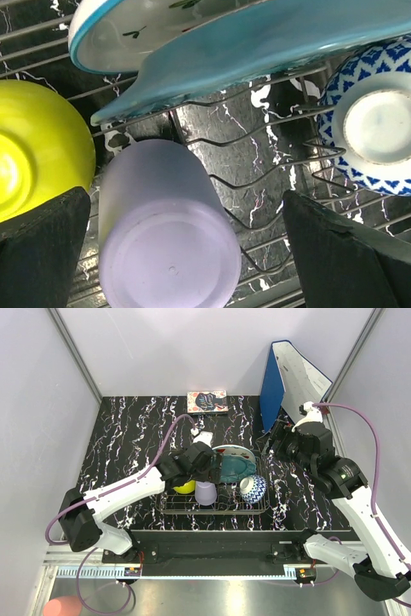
What is the lateral distance, with direction, from the gripper tips to the lilac cup seen at (166, 246) (millimetres)?
Left 8mm.
